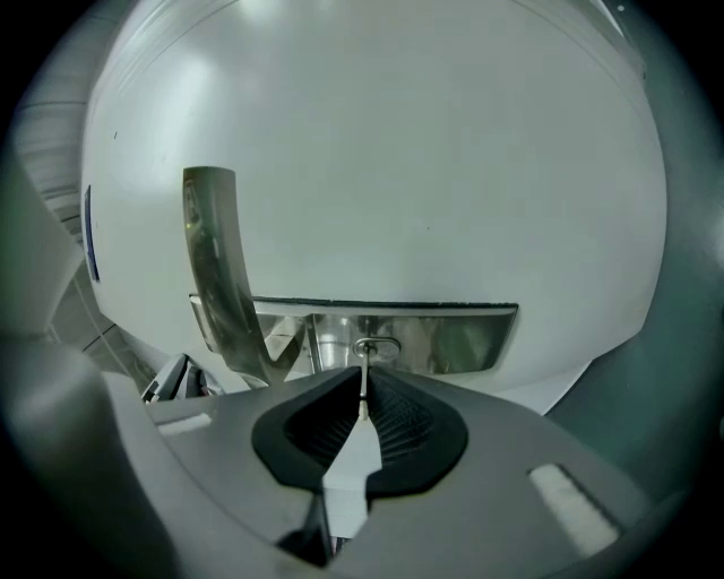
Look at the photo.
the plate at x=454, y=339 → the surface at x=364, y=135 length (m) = 0.20
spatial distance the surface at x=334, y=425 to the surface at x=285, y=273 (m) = 0.13
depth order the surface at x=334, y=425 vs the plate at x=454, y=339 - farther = plate at x=454, y=339
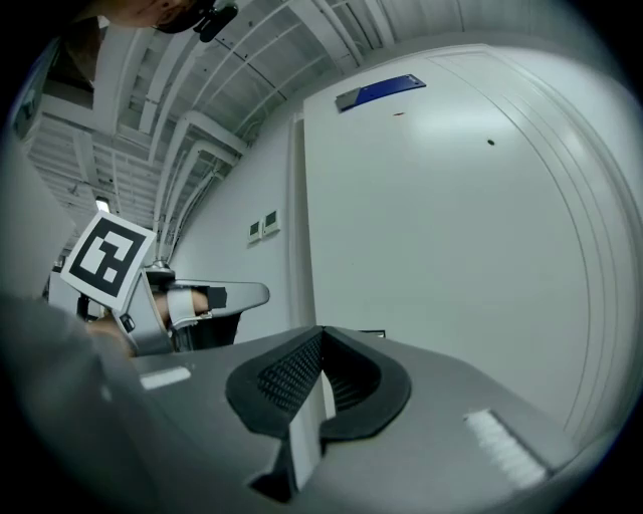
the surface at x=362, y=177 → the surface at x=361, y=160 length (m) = 0.05
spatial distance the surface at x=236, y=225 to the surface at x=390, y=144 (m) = 0.74
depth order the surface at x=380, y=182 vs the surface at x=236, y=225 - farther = surface at x=236, y=225
